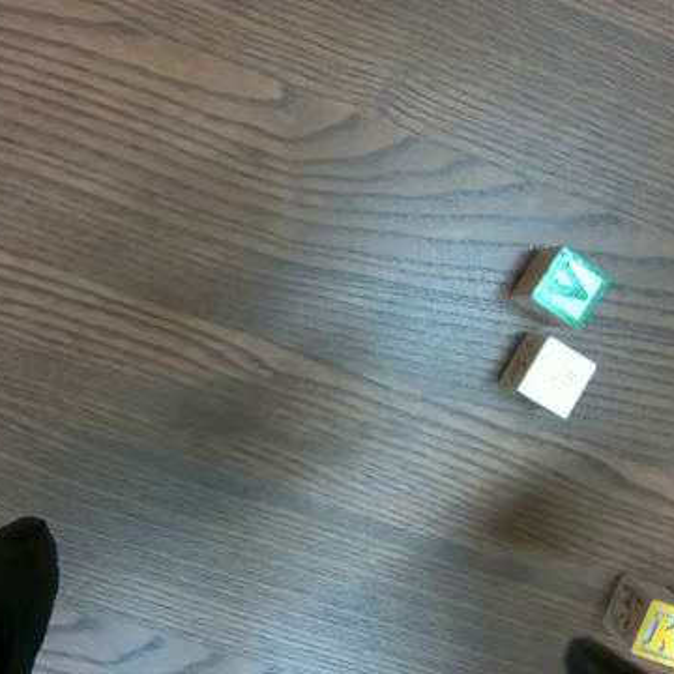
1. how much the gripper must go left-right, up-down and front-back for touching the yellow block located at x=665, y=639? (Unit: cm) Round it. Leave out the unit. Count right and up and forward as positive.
+15, -20, +13
